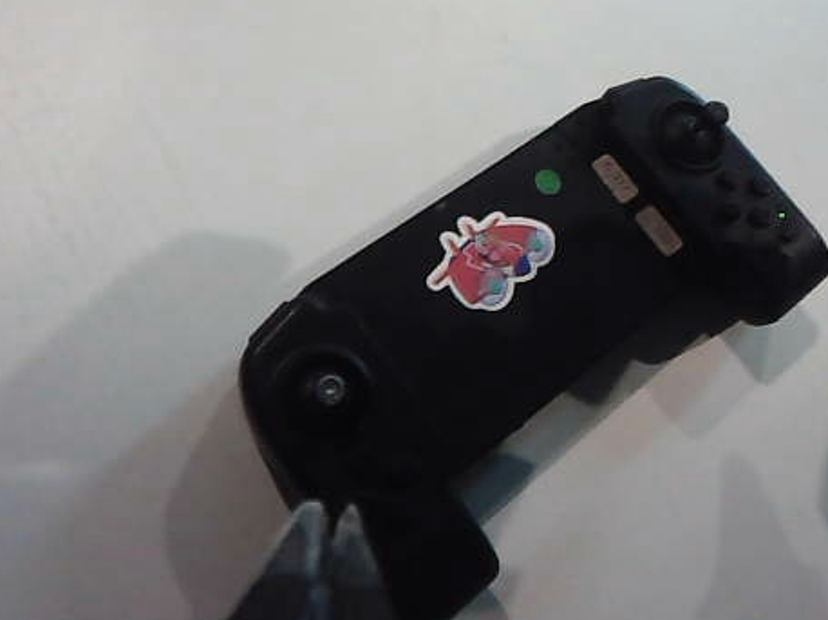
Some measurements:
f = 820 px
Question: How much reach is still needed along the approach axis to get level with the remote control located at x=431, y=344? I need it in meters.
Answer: about 0.153 m

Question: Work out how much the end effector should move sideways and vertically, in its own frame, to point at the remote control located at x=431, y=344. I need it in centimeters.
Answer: 1.6 cm to the right and 9.0 cm down

